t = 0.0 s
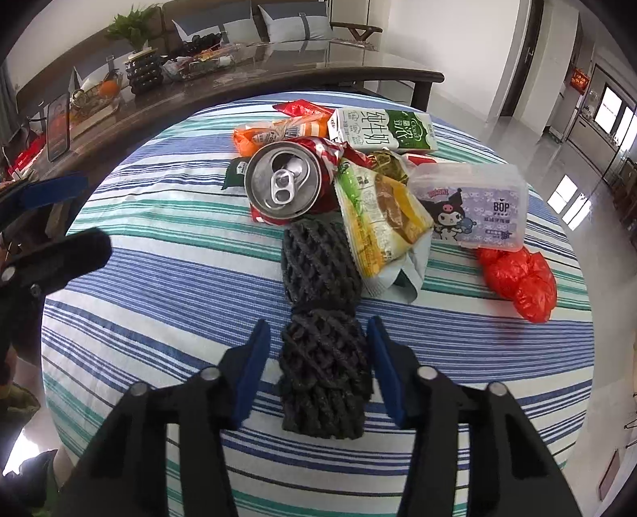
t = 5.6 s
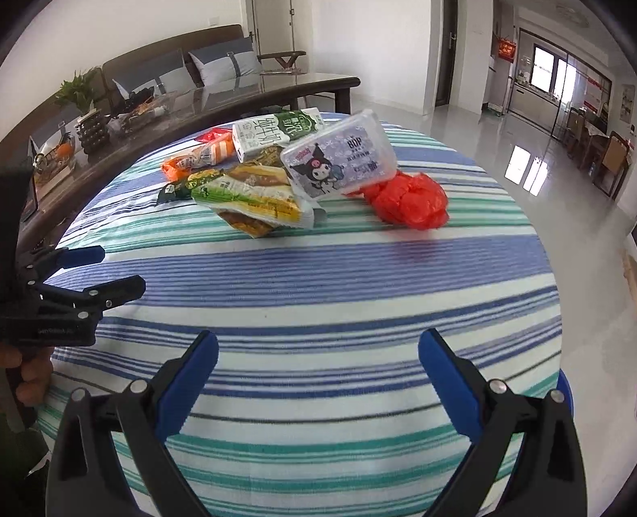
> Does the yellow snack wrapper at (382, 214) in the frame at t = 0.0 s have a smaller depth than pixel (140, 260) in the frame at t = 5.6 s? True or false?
true
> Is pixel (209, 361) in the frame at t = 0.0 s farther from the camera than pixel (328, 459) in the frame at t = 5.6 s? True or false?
true
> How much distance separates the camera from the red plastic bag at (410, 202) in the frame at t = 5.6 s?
17.2 cm
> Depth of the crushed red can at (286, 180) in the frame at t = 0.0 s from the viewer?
15.7 cm
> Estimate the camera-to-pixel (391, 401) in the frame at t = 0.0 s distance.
7.4 cm
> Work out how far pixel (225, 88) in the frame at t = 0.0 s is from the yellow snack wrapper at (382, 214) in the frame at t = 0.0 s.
42.3 cm
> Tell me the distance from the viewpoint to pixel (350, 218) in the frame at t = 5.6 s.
21.7 cm
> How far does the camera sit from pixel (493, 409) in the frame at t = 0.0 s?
5.2 cm
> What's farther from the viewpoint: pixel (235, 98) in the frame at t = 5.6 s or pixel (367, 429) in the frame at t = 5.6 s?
pixel (235, 98) in the frame at t = 5.6 s
